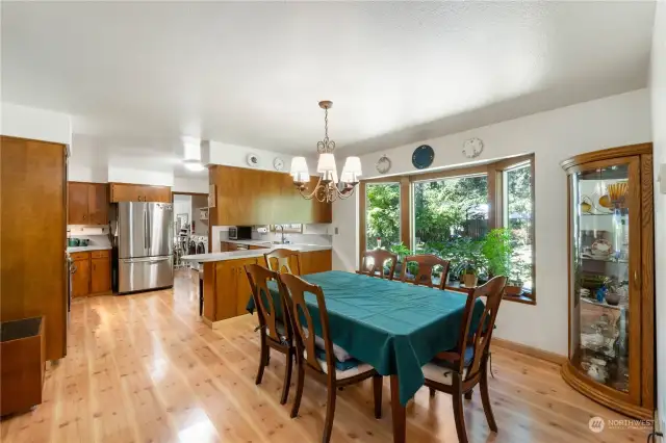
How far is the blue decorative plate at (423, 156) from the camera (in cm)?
377.0
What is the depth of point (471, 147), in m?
3.297
